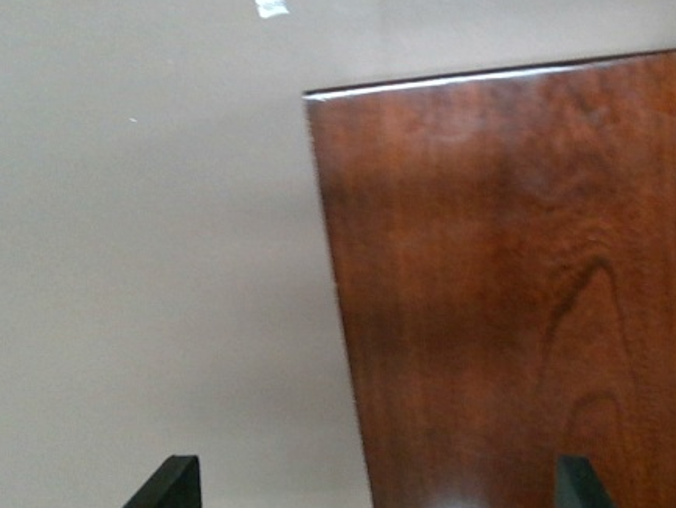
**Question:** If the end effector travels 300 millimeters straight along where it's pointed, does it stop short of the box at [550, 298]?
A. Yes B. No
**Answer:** B. No

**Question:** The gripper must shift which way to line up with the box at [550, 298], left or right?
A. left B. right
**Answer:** B. right

